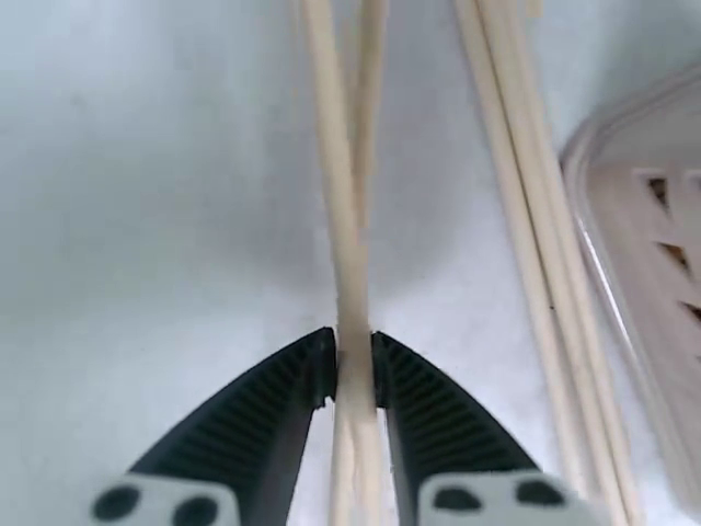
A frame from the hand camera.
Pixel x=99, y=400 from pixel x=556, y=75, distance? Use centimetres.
16.0 cm
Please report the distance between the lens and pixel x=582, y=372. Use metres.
0.155 m
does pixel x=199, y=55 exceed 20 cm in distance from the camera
nope
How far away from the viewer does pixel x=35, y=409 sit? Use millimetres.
142 mm
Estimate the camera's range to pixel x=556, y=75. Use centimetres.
13.9 cm
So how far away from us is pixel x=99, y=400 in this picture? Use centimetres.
14.4 cm
